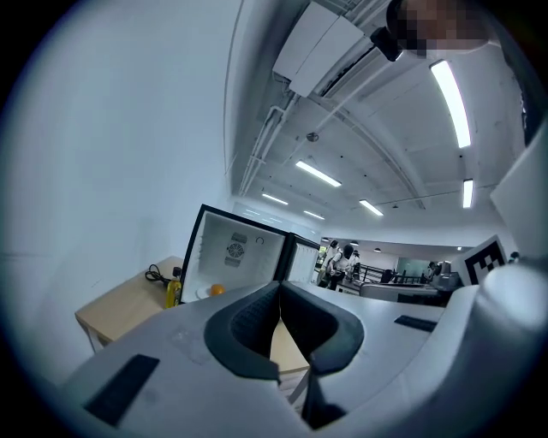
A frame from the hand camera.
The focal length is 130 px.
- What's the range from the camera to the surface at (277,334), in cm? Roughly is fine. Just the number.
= 46
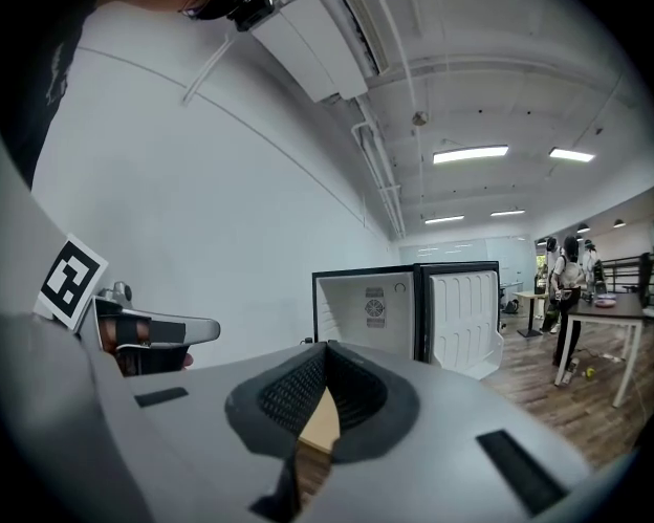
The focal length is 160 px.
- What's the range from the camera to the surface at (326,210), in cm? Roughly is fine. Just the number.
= 143
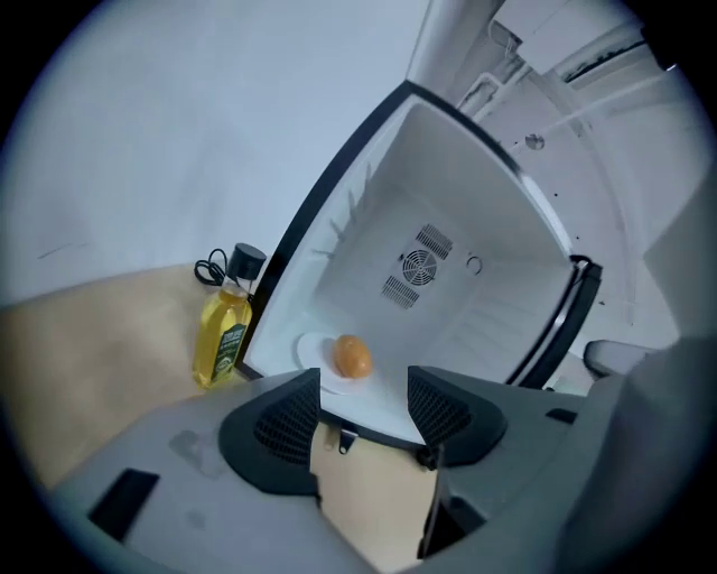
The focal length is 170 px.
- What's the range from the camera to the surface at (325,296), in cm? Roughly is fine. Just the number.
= 38
